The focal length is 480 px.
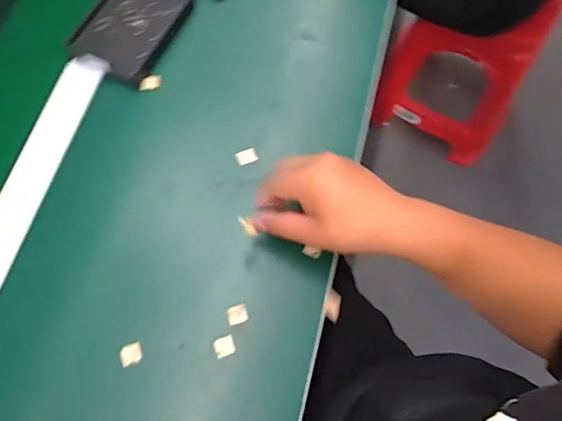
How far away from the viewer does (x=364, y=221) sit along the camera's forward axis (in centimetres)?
39.8

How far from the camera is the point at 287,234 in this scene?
42.6 cm

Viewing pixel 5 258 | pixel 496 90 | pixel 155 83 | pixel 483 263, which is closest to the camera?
pixel 483 263

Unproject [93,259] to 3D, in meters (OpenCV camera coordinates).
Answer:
(-0.177, 0.046, 0.452)

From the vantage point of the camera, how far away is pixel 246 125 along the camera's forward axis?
20.73 inches

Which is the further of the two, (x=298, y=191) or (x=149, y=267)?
(x=149, y=267)

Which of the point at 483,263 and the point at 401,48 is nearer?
the point at 483,263

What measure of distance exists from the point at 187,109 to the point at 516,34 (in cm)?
80.7

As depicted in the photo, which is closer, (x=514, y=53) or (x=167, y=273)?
(x=167, y=273)

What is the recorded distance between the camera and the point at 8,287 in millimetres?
432

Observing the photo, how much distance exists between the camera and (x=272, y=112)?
0.54 metres

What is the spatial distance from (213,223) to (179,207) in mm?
39

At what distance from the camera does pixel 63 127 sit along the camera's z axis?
1.672 ft

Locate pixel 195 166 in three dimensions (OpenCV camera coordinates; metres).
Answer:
(-0.090, -0.046, 0.503)

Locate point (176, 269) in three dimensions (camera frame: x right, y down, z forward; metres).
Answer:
(-0.103, 0.058, 0.471)

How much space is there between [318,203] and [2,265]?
0.30 metres

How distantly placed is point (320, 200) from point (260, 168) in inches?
4.67

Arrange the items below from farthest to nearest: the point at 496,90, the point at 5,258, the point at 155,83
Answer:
the point at 496,90 → the point at 155,83 → the point at 5,258

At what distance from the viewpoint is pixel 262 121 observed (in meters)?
0.53

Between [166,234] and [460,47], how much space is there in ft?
2.83

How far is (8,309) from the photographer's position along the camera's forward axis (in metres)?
0.42

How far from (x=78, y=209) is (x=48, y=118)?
0.397ft

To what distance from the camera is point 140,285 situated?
0.46 metres
